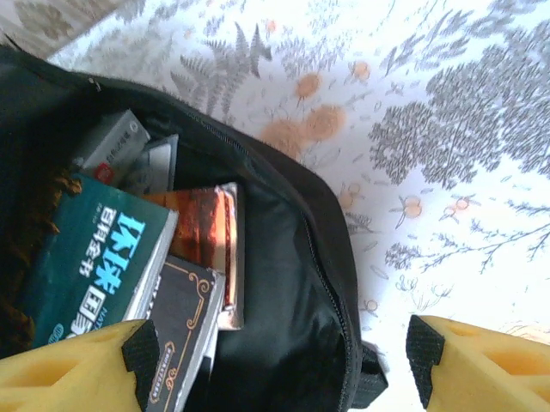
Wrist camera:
Is it more than 10 centimeters in a straight line from the gripper's fingertips to the black book located at (x=185, y=322)? Write 1 for yes and 0 for no. Answer: 1
in this photo, which way does the orange-red book located at (x=202, y=227) have to slide to end up at the teal book located at (x=90, y=257): right or left? Answer: Left
With respect to the picture, does the black book located at (x=185, y=322) head down or up to reach the teal book located at (x=90, y=257)? Answer: Up
To drag the black book located at (x=185, y=322) across to the orange-red book located at (x=202, y=227), does it go up or down in the image? Answer: Up
